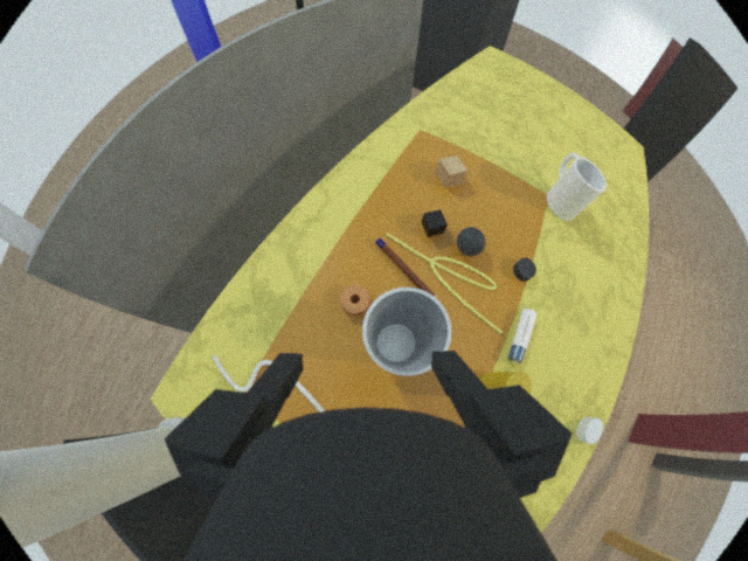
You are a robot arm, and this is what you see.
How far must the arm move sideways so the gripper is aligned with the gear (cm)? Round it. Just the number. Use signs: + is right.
-2

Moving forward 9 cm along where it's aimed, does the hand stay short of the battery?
yes

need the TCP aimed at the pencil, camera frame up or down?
up

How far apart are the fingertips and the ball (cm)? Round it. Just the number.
24

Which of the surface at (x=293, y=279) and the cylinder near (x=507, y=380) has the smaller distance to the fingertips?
cylinder near (x=507, y=380)

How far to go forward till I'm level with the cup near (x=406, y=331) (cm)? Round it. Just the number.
17

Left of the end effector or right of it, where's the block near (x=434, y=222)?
right

